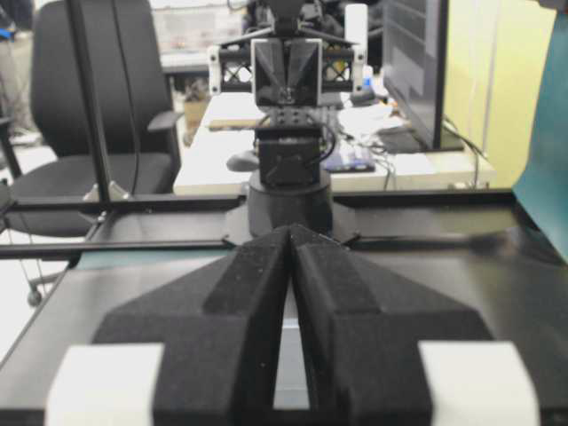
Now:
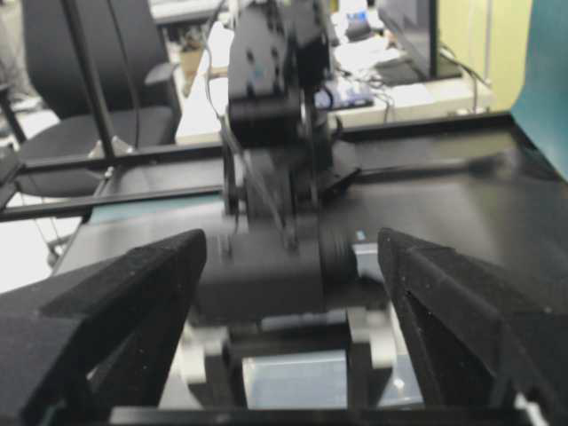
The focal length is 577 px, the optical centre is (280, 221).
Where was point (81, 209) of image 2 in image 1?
[67, 254]
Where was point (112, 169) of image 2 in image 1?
[105, 213]
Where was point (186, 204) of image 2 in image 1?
[179, 257]
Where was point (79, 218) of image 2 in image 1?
[65, 262]
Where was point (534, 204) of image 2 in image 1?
[536, 287]
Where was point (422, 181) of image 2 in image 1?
[422, 253]
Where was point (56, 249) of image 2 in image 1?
[38, 288]
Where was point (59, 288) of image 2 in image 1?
on the gripper
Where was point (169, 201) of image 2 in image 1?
[161, 252]
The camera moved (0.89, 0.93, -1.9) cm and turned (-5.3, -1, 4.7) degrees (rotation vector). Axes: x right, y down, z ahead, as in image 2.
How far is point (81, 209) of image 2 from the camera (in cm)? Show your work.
Match in image 1: (67, 254)
Lens distortion: small
With the camera's turn undone = (67, 254) rotated by (5.3, 1, -4.7) degrees = (80, 217)
Disparity in y = 217 − 209 = 8 px, too small to triangulate
Estimated depth ≈ 79.4 cm
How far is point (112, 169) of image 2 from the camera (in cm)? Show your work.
Match in image 1: (105, 213)
Lens distortion: small
With the camera's turn undone = (105, 213) rotated by (5.3, 1, -4.7) degrees = (113, 174)
Disparity in y = 174 − 169 = 5 px, too small to triangulate
Estimated depth ≈ 89.3 cm
